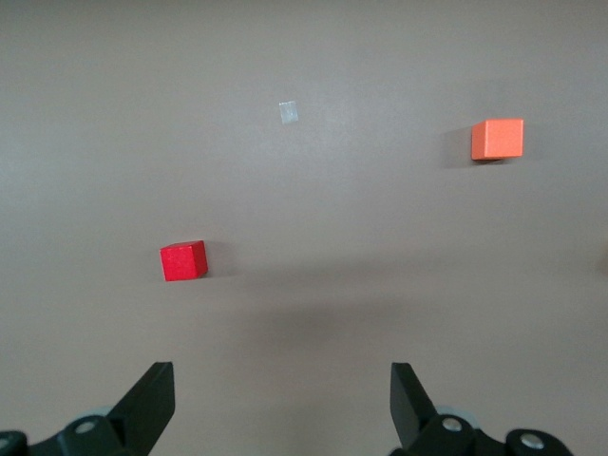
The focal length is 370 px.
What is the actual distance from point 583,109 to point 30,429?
39.51 inches

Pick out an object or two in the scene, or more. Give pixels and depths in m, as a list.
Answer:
- red block (182, 261): 0.522 m
- orange block (496, 140): 0.484 m

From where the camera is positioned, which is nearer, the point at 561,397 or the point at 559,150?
the point at 559,150

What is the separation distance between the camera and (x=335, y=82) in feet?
1.720

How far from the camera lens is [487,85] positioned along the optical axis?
514mm

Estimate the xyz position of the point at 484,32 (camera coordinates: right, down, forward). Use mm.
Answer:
(247, -276, 505)

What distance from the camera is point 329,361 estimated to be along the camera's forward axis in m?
0.579

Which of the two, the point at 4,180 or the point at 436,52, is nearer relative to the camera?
the point at 436,52

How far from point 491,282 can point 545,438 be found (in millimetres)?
504

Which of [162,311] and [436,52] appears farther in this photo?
[162,311]

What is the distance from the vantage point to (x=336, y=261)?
0.558 m

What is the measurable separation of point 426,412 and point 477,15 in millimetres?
562

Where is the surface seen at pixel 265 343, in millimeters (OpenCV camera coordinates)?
(-65, 176, 581)

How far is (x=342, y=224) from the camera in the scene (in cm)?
55.0

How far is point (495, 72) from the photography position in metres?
0.511

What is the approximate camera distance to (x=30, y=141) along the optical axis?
559 mm

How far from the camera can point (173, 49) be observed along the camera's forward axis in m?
0.530

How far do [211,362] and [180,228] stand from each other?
22.0cm
